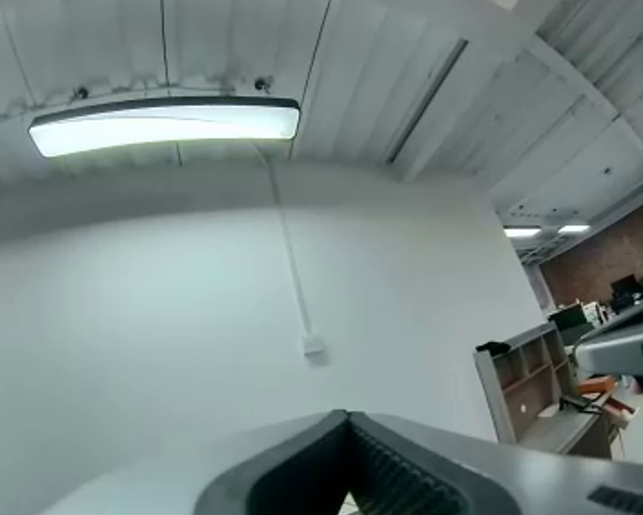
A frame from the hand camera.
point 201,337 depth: 117 centimetres
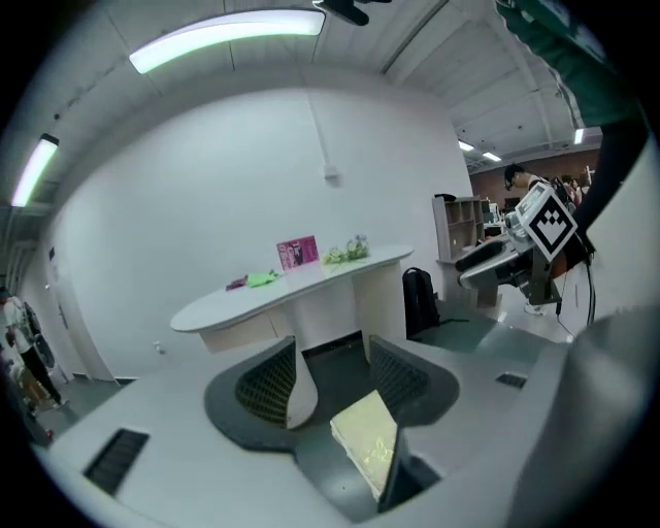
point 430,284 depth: 105 centimetres
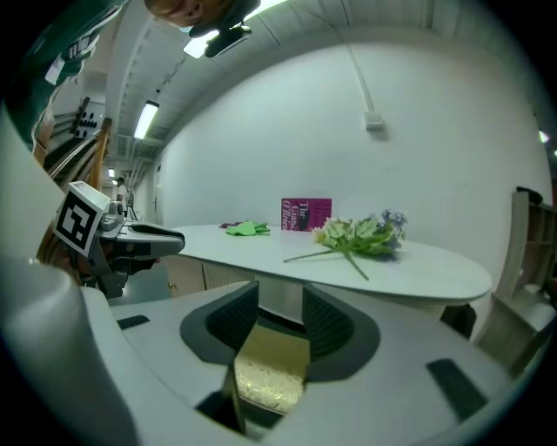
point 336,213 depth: 63 centimetres
